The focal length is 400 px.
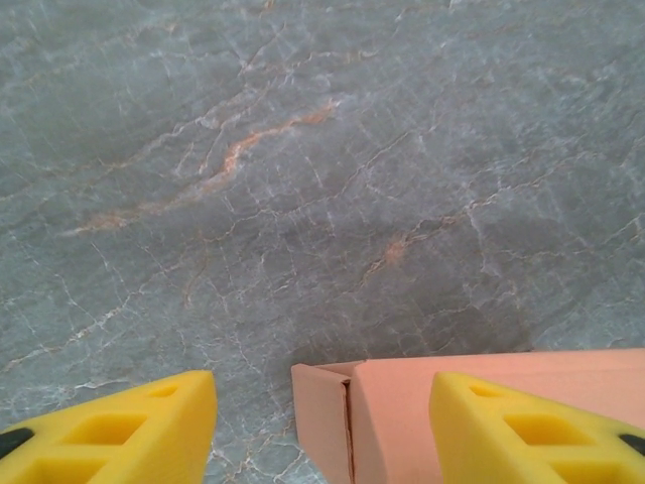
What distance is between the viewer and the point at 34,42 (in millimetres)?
229

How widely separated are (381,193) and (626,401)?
16.3cm

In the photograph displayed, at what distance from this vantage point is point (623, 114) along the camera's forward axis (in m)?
0.317

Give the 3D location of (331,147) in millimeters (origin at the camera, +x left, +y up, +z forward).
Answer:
(-9, 61, 254)

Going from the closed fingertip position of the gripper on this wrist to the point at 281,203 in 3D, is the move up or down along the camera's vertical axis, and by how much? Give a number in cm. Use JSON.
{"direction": "up", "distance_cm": 5.8}

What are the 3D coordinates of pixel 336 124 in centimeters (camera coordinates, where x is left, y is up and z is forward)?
(-1.2, 7.7, 25.9)

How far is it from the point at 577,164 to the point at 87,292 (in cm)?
33.8

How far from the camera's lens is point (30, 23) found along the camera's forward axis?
23.1cm

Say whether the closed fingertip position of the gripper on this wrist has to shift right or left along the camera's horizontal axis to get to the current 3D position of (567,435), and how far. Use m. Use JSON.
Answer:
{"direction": "right", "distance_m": 0.041}

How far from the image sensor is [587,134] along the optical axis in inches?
11.94

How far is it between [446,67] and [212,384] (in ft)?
0.926

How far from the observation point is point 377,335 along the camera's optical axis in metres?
0.231

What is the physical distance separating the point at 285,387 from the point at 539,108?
27.3 cm

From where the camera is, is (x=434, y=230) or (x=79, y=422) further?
(x=434, y=230)

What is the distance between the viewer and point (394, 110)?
27.1cm

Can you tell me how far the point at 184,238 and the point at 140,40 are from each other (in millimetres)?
130

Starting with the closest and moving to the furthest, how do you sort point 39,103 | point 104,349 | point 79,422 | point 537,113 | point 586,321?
point 79,422
point 104,349
point 39,103
point 586,321
point 537,113

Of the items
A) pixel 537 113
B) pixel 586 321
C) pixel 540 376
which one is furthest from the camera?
pixel 537 113

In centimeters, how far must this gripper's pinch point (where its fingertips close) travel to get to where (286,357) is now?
12.9

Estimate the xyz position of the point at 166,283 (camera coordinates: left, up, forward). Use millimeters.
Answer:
(81, -22, 214)

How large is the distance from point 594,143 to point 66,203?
0.364 metres

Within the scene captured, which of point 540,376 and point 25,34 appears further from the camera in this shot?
point 25,34

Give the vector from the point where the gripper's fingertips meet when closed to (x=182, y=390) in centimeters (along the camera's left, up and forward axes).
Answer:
(2.8, 0.5, -1.5)

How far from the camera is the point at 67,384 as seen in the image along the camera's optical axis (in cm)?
19.3

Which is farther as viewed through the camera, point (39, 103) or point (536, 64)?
point (536, 64)

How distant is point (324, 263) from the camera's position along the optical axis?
9.24 inches

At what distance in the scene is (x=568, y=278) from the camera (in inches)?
10.57
